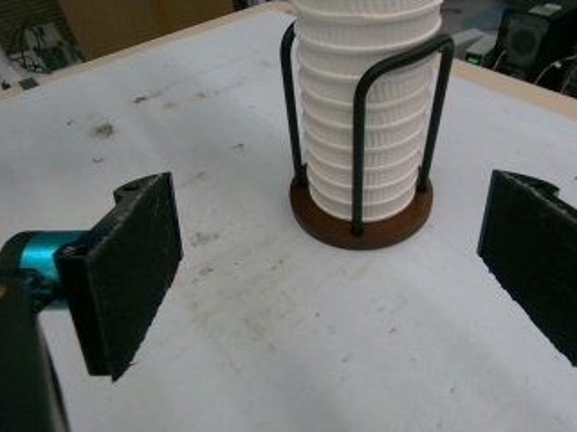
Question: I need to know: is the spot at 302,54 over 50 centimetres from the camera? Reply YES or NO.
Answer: NO

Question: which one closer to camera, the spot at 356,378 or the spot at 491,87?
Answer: the spot at 356,378

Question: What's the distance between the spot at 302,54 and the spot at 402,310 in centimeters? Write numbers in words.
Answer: sixteen centimetres

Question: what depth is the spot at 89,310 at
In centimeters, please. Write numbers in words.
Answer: seven centimetres

